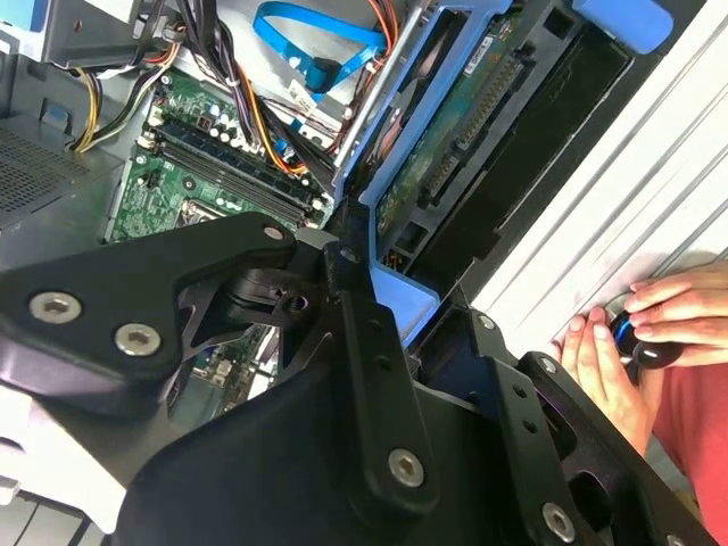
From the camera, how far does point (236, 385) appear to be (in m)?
0.460

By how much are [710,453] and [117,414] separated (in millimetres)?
743

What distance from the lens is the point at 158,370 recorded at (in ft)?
0.214

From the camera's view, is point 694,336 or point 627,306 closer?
point 694,336

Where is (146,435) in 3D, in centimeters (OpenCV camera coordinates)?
(-3.2, 2.5, 6.6)

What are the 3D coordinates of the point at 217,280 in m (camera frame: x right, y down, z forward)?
(-0.031, 0.002, 0.097)

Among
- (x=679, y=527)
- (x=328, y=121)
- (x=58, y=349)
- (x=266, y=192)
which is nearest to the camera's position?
(x=58, y=349)

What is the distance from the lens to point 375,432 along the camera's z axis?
0.221 ft

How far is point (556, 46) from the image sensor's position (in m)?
0.101

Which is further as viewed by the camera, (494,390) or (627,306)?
(627,306)

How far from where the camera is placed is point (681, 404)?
2.068ft

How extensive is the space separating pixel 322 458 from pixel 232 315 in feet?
0.170

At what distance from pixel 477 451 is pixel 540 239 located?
0.385 m

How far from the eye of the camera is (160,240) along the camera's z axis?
0.090 m

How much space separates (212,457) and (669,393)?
0.774 metres

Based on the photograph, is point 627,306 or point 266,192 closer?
point 266,192

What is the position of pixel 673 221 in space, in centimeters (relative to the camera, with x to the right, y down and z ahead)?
(29.4, -4.6, 42.0)

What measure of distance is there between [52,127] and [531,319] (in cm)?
48.8

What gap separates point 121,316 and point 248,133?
291 mm

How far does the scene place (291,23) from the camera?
35.1 cm

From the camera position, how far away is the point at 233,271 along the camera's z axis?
98 mm

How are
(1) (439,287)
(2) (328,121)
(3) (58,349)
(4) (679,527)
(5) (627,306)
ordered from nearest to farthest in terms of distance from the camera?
(3) (58,349) → (4) (679,527) → (1) (439,287) → (2) (328,121) → (5) (627,306)

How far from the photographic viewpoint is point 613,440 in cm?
10.0
